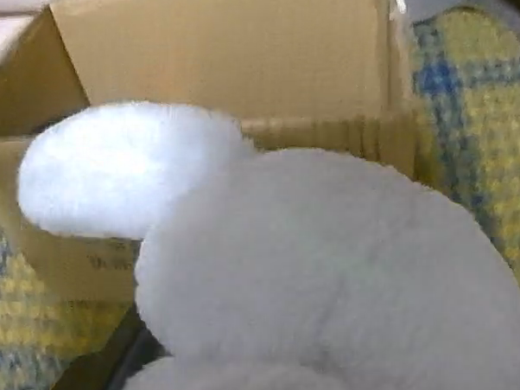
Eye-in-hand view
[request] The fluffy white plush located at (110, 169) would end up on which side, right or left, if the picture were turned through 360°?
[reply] Left
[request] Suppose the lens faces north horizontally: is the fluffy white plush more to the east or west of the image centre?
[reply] West
